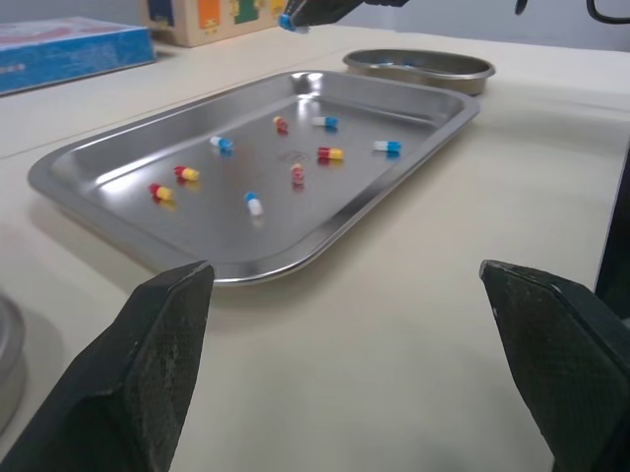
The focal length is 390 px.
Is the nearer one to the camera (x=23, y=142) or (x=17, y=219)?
(x=17, y=219)

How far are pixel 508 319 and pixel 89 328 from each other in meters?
0.158

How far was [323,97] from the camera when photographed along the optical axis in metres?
0.405

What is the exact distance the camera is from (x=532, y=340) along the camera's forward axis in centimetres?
8.0

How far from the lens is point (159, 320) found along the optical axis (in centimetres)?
6.7

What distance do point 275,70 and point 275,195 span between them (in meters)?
0.316

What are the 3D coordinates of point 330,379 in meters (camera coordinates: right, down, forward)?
(0.005, 0.053, 0.146)

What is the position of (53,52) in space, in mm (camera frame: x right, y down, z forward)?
(-309, -216, 447)

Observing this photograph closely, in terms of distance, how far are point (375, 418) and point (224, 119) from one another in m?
0.295

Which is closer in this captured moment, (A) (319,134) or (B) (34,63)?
(A) (319,134)

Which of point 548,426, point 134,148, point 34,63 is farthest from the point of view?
point 34,63

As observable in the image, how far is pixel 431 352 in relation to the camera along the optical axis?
6.05 inches

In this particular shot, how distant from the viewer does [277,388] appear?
5.60 inches

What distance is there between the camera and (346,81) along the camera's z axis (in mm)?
390

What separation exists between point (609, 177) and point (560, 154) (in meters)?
0.039

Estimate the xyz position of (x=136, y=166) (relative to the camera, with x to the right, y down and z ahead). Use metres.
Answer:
(-0.136, -0.053, 0.288)

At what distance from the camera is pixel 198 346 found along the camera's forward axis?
9.0 cm

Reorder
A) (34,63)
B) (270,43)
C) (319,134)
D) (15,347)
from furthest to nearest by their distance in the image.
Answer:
(270,43), (34,63), (319,134), (15,347)

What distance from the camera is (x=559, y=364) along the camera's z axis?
0.234 ft

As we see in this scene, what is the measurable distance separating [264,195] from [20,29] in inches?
19.11

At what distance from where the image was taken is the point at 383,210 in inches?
9.35

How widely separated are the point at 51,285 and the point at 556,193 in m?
0.296

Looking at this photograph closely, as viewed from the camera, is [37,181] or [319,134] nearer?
[37,181]
